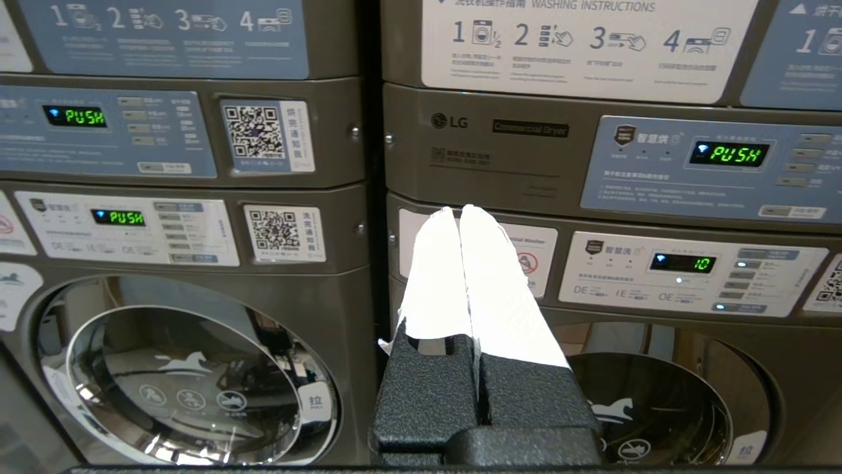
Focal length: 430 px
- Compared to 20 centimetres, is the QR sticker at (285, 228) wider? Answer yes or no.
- No.
